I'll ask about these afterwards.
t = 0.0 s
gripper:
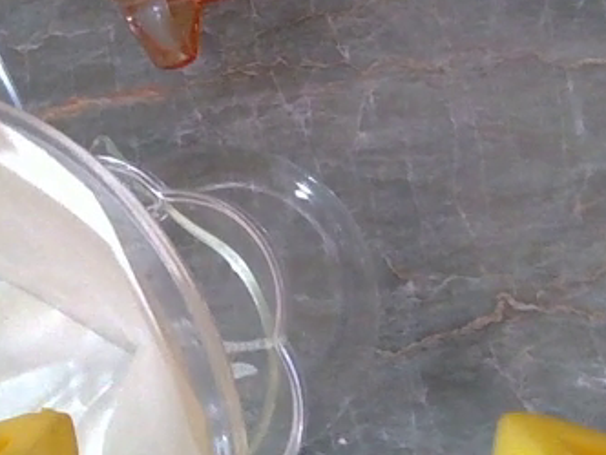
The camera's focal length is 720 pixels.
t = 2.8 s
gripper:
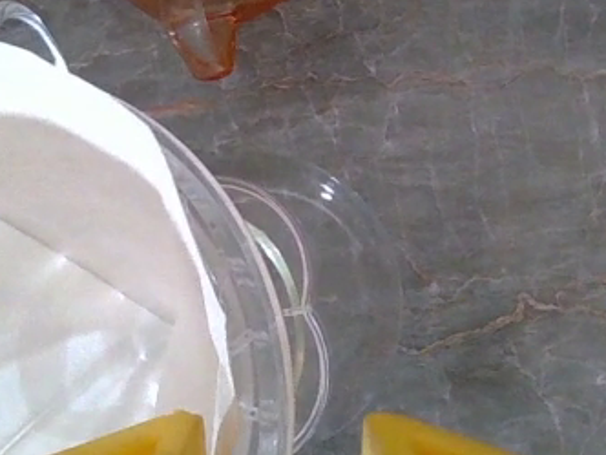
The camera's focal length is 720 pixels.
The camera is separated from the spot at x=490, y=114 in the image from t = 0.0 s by 265 millimetres.
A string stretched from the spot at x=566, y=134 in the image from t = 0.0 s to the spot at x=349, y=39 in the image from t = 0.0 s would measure 88 millimetres.
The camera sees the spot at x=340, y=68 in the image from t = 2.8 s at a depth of 292 millimetres.
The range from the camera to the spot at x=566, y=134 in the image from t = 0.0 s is 261 millimetres.
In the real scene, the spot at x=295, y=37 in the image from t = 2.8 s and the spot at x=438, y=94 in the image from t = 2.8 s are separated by 65 millimetres, point to point.
